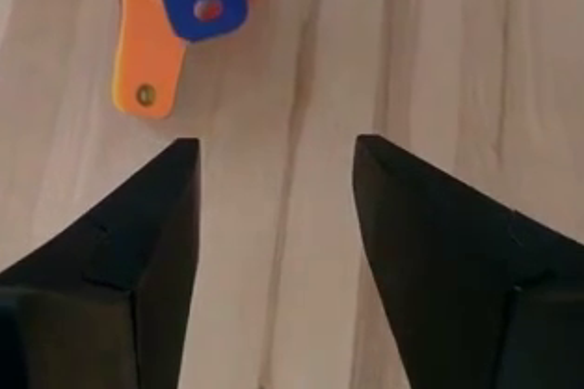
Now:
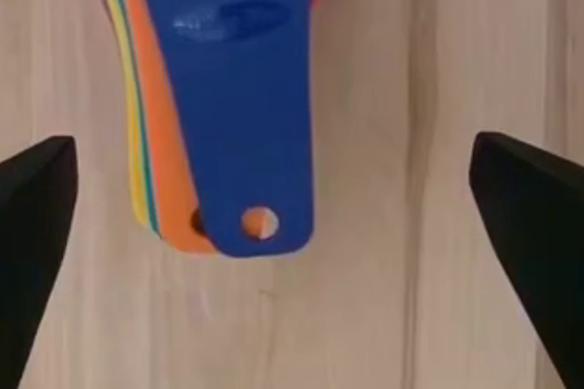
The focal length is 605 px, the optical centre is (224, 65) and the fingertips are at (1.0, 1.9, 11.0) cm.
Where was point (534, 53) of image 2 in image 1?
[371, 70]
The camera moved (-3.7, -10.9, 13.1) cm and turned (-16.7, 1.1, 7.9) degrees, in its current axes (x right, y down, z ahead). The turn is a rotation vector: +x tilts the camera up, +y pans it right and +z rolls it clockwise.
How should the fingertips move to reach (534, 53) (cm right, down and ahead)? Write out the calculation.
Same point in image 1: (371, 70)
Lens distortion: small
Without the rotation = (371, 70) rotated by (16.7, -1.1, -7.9) degrees = (352, -131)
Parallax in y = -131 − 53 = -184 px
Pixels from centre = -131 − 65 = -196 px
Depth = (focal length × move down − pixels from centre × move ahead) ÷ parallax = (605 × (-10.9) − (-196) × 13.1) ÷ (-184) = (-6594.5 − (-2567.6)) ÷ (-184) = -4026.9 ÷ (-184) = 21.9 cm
Right of the camera = (x − centre x) × depth ÷ focal length = (534 − 224) × 21.9 ÷ 605 = 11.2 cm
Down from the camera = (y − centre y) × depth ÷ focal length = (53 − 65) × 21.9 ÷ 605 = -0.4 cm
From the fingertips = (right, down, depth) − fingertips = (11.2, -0.4, 21.9) − (1.0, 1.9, 11.0) = (10.2, -2.3, 10.9) cm
Between the fingers? no
